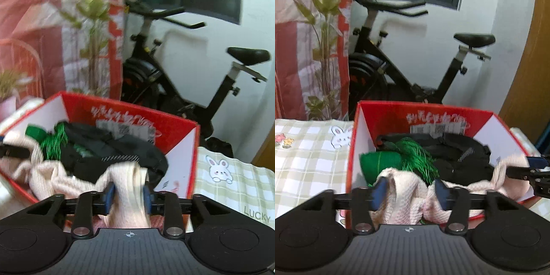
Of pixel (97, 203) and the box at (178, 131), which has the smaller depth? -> pixel (97, 203)
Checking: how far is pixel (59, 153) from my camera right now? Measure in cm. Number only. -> 22
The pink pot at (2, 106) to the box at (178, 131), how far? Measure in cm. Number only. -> 65
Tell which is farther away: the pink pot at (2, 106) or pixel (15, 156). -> pink pot at (2, 106)
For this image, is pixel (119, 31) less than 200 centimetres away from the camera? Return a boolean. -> true
